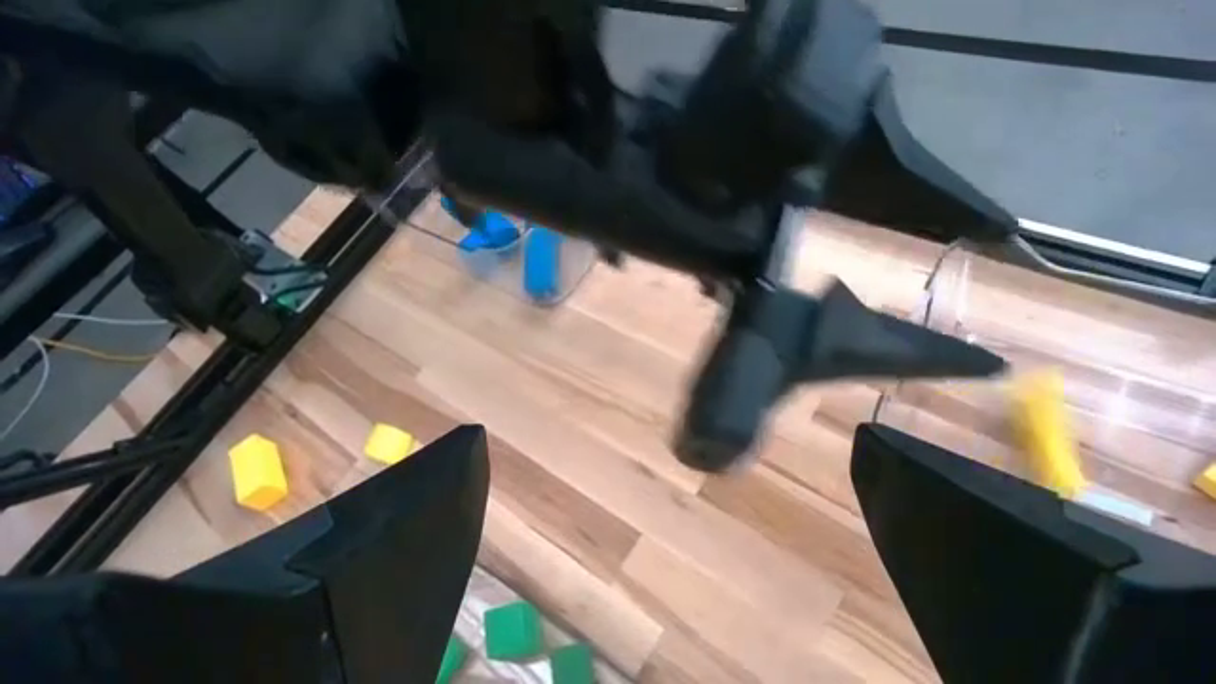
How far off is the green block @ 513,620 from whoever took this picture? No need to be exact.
17 in

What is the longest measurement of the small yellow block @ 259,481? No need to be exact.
3 in

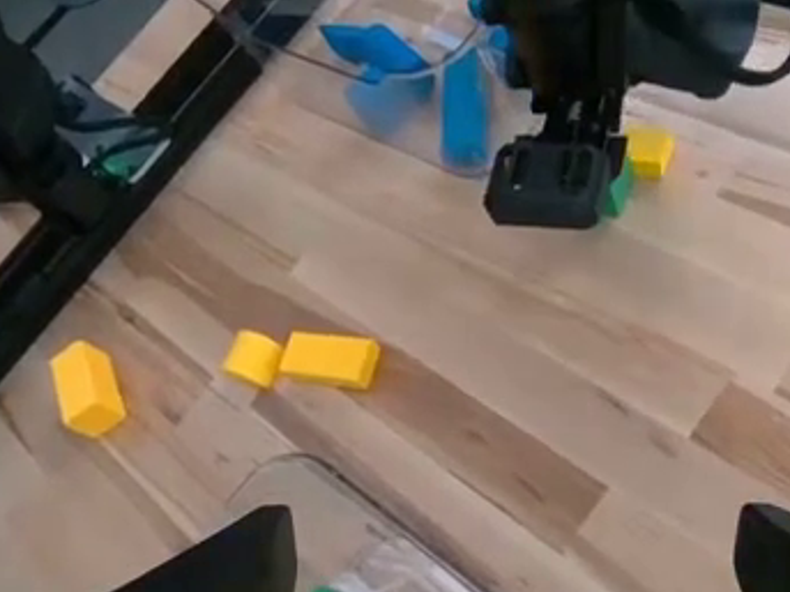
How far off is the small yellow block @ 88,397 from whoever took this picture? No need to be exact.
20 in

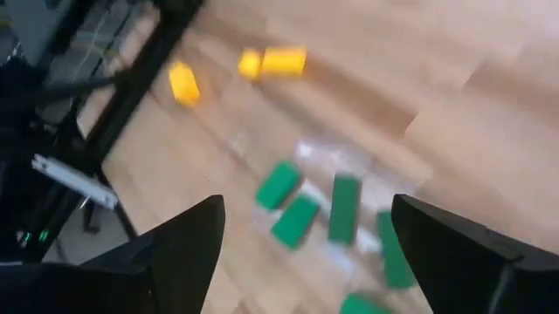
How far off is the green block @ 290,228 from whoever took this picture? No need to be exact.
13 in

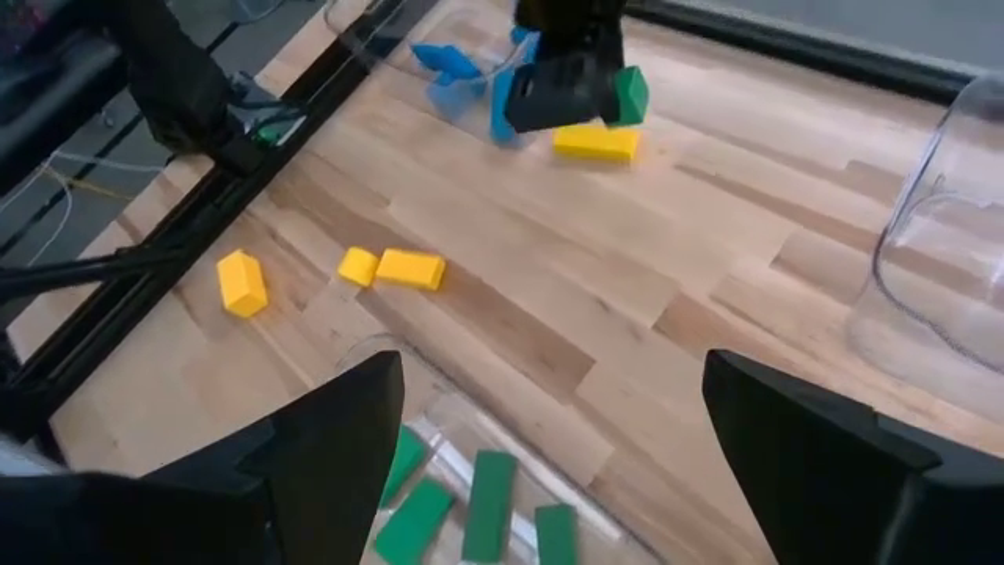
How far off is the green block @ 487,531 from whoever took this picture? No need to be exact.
14 in

